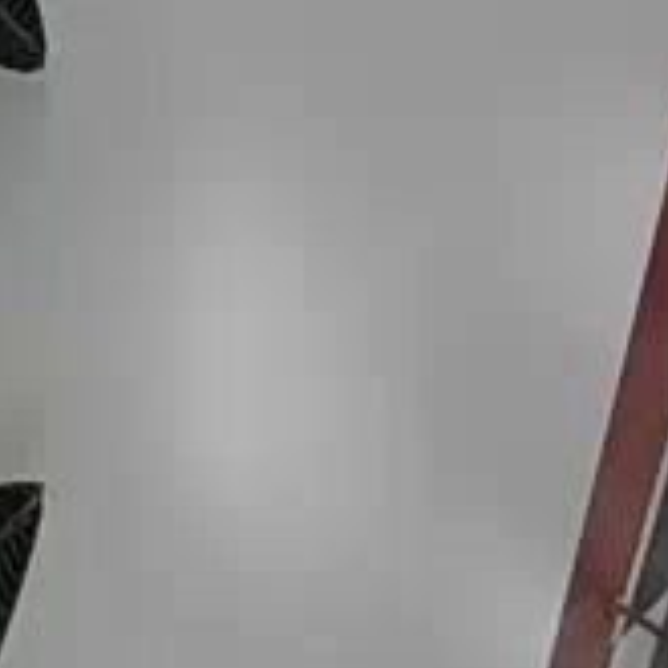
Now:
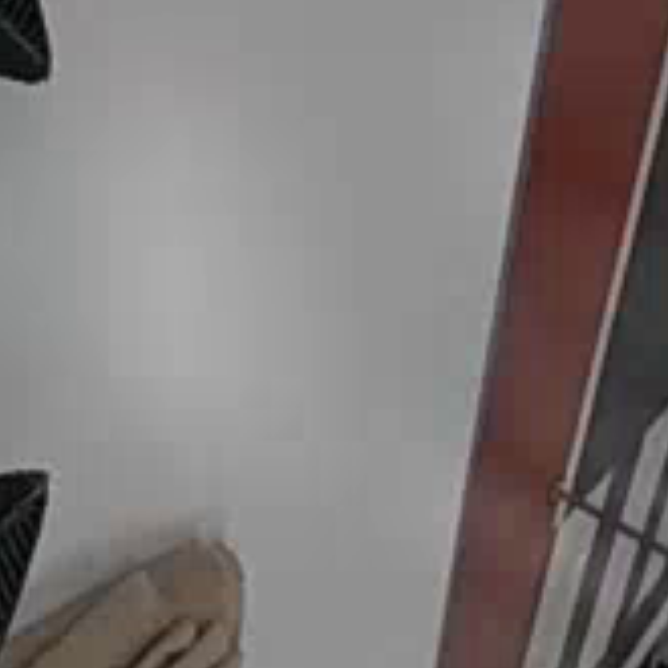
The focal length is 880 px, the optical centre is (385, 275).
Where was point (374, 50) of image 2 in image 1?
[515, 211]
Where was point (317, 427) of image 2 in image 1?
[427, 573]
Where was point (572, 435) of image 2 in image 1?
[635, 546]
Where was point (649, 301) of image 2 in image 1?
out of view
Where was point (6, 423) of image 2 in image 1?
[151, 578]
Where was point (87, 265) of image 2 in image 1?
[241, 425]
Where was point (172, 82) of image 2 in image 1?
[335, 252]
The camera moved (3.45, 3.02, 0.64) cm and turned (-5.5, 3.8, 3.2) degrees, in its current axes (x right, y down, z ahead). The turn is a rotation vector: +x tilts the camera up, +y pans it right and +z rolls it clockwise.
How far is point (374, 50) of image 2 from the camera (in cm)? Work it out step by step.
Match in image 1: (515, 211)
Lens distortion: small
Without the rotation = (515, 211) rotated by (5.5, -3.8, -3.2) degrees = (451, 120)
Parallax in x = 451 − 374 = 77 px
Pixels from centre = 451 − 385 = 66 px
Depth = (focal length × move right − pixels from centre × move ahead) ÷ parallax = (880 × 3.45 − 66 × 0.64) ÷ 77 = (3036 − 42.24) ÷ 77 = 2993.76 ÷ 77 = 38.9 cm
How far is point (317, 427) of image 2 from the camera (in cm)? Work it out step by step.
Match in image 1: (427, 573)
Lens distortion: small
Without the rotation = (427, 573) rotated by (5.5, -3.8, -3.2) degrees = (382, 480)
Parallax in x = 382 − 317 = 65 px
Pixels from centre = 382 − 385 = -3 px
Depth = (focal length × move right − pixels from centre × move ahead) ÷ parallax = (880 × 3.45 − (-3) × 0.64) ÷ 65 = (3036 − (-1.92)) ÷ 65 = 3037.92 ÷ 65 = 46.7 cm
